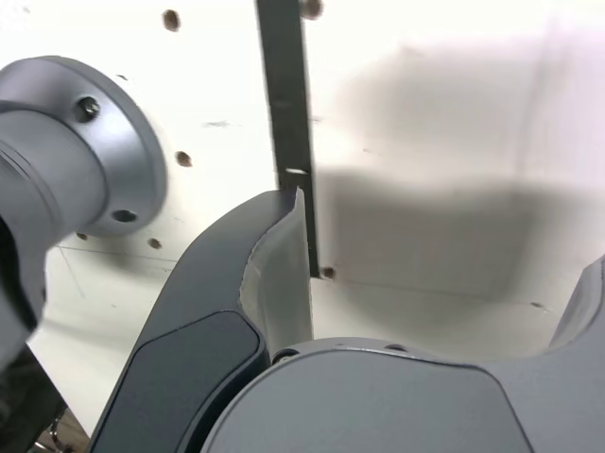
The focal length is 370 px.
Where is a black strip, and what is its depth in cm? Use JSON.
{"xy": [278, 14], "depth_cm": 15.0}
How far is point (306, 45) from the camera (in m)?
0.15
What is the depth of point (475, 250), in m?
0.18
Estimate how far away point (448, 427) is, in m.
0.05
